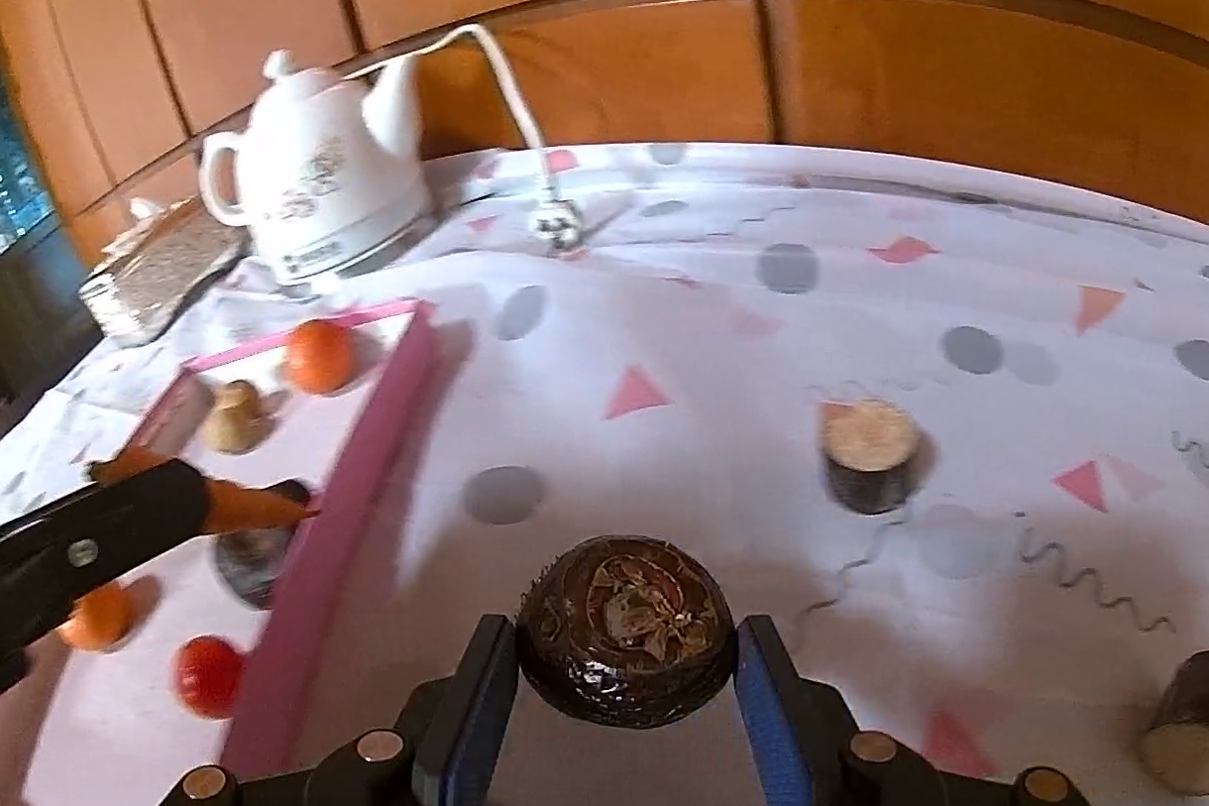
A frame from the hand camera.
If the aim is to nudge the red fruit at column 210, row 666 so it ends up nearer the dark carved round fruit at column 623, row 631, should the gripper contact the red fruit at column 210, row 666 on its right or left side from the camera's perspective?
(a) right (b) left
b
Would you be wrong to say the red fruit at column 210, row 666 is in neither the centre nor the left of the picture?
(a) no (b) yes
b
